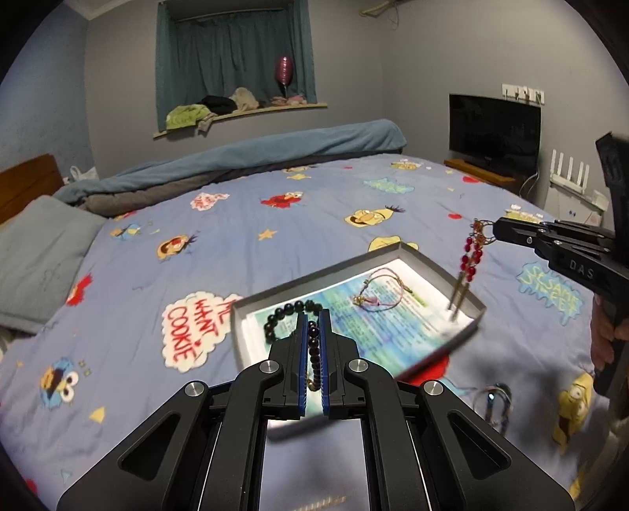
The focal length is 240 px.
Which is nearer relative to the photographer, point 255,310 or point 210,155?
point 255,310

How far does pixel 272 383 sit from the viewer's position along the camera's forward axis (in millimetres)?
72

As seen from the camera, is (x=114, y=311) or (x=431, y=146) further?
(x=431, y=146)

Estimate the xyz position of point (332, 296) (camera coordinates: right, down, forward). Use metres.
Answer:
(0.027, 0.055, 0.356)

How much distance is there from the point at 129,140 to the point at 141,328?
6.871 feet

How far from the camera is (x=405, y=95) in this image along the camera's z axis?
1748mm

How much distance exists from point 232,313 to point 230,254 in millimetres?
206

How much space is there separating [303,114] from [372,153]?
1.263 meters

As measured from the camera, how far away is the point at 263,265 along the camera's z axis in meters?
0.445

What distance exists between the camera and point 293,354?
89mm

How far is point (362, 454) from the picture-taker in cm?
16.9

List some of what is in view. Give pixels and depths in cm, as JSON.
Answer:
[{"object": "cartoon-print bedsheet", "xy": [236, 220], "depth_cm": 62.9}]

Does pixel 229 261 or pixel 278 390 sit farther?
pixel 229 261

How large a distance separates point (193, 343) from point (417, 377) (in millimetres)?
293

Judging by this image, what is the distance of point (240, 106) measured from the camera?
73.06 inches

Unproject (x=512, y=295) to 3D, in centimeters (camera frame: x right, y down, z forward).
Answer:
(32.3, 5.8, 29.4)

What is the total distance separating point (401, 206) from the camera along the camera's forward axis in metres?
0.601

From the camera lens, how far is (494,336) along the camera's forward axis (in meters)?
0.244
